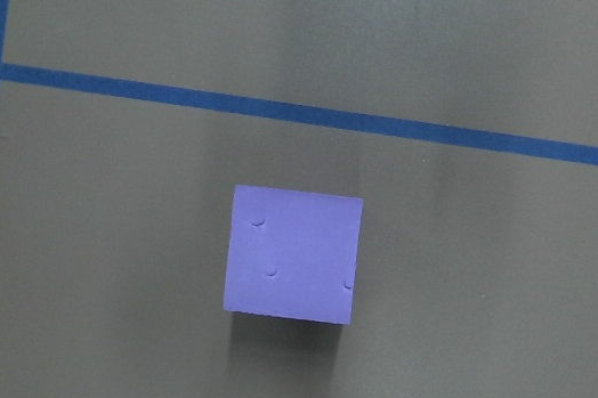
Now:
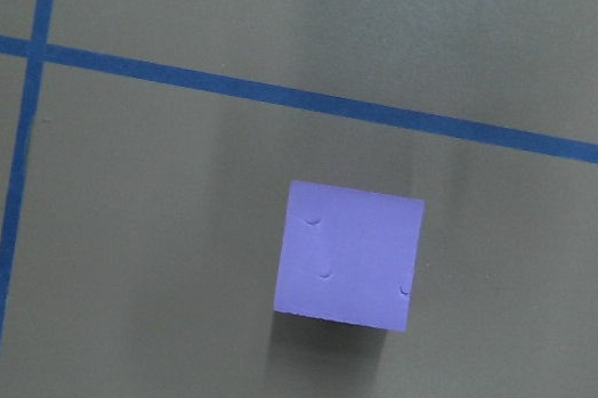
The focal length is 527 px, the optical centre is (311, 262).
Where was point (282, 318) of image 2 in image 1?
[238, 317]
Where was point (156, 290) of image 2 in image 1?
[118, 296]
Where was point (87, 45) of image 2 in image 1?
[40, 61]
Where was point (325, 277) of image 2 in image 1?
[272, 276]
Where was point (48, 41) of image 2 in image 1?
[3, 60]
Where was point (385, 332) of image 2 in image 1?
[338, 326]
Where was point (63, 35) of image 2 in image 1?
[17, 54]
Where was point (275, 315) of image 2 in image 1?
[232, 314]
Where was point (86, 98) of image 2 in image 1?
[41, 113]
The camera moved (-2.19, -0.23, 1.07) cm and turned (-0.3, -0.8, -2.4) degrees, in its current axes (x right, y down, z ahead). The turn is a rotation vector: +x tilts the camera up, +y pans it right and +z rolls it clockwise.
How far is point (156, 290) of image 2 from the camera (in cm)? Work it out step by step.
In image 1: (118, 296)
Lens distortion: small
Corrected for the turn = (118, 296) rotated by (0.3, 0.8, 2.4) degrees = (125, 285)
Disparity in x = 125 − 156 = -31 px
Pixels from centre = 125 − 311 = -186 px
Depth = (focal length × move right − pixels from centre × move ahead) ÷ disparity = (527 × (-2.19) − (-186) × 1.07) ÷ (-31) = (-1154.13 − (-199.02)) ÷ (-31) = -955.11 ÷ (-31) = 30.8 cm
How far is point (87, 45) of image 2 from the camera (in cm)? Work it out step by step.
In image 1: (40, 61)
Lens distortion: small
Corrected for the turn = (40, 61) rotated by (0.3, 0.8, 2.4) degrees = (57, 48)
Disparity in x = 57 − 87 = -30 px
Pixels from centre = 57 − 311 = -254 px
Depth = (focal length × move right − pixels from centre × move ahead) ÷ disparity = (527 × (-2.19) − (-254) × 1.07) ÷ (-30) = (-1154.13 − (-271.78)) ÷ (-30) = -882.35 ÷ (-30) = 29.4 cm
